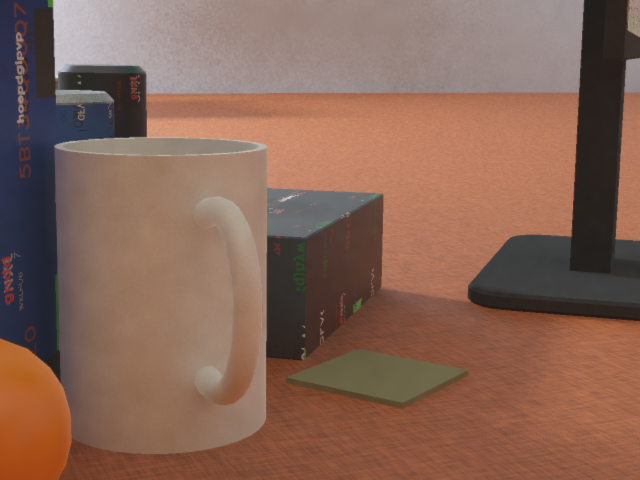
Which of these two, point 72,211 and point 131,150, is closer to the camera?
point 72,211

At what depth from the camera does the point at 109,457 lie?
398 millimetres

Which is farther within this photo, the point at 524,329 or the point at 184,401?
the point at 524,329

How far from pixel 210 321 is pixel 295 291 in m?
0.123

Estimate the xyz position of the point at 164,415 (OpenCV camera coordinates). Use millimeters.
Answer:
(-56, 63, 400)

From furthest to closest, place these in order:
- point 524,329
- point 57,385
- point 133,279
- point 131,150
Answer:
point 524,329 → point 131,150 → point 133,279 → point 57,385

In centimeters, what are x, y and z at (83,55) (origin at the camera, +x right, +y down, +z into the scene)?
(-72.8, -56.8, 341.1)

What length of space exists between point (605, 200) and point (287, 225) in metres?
0.237

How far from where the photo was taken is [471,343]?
56.0cm

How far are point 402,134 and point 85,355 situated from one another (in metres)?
1.575

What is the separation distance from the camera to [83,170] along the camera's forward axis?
15.43 inches

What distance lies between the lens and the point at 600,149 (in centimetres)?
68.1

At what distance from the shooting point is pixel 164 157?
1.260 feet

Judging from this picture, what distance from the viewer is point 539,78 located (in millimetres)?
4046

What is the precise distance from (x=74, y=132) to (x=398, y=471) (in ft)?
0.832

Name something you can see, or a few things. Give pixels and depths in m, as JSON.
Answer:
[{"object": "tile", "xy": [378, 378], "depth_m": 0.489}]

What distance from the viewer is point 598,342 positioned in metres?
0.565

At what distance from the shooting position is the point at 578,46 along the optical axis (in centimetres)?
408.8
